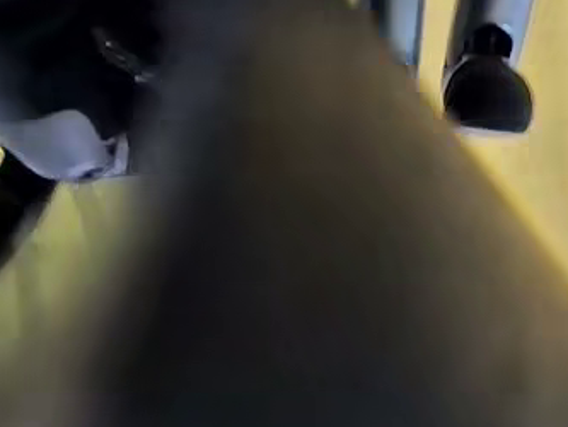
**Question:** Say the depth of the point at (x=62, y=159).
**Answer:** Maybe 82 mm.

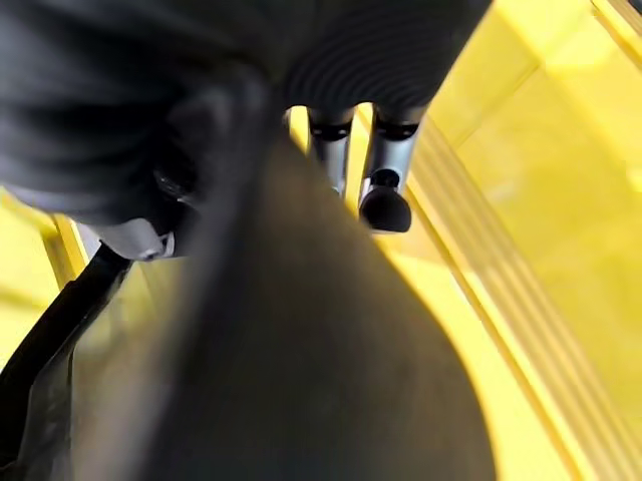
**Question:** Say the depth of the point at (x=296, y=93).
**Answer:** Maybe 64 mm.

